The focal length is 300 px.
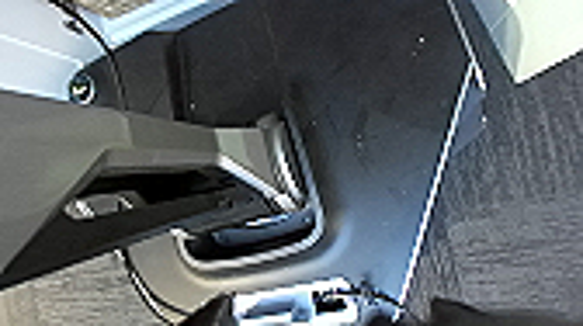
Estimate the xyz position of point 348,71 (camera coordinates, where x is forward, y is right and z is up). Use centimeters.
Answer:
(40.8, 8.8, 12.8)

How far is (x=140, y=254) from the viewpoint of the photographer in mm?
489

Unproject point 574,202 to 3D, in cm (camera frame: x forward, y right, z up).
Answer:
(58.2, 56.4, -7.2)

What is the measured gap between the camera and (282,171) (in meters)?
0.34

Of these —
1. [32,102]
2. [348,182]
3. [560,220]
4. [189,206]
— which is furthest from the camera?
[560,220]

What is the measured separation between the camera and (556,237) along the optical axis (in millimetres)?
592

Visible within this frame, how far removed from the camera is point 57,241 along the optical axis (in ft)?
0.44

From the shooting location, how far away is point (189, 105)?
51.8cm

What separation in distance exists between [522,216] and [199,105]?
0.67 meters

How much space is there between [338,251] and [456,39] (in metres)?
0.30

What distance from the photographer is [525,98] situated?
598 mm

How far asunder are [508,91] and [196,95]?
0.61m

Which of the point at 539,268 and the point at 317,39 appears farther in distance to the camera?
the point at 539,268

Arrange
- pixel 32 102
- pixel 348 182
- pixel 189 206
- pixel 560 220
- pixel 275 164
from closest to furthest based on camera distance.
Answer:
pixel 32 102 → pixel 189 206 → pixel 275 164 → pixel 348 182 → pixel 560 220

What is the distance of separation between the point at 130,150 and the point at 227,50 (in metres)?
0.39

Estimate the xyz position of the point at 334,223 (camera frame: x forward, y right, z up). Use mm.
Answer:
(394, 67, -75)

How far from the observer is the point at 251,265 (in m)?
0.42

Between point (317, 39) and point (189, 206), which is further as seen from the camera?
point (317, 39)

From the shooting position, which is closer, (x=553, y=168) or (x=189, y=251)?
(x=189, y=251)

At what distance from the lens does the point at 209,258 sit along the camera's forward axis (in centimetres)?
43.4

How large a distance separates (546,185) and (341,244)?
1.621 feet

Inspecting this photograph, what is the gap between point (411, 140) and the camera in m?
0.38

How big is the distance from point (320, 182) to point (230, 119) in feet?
0.60
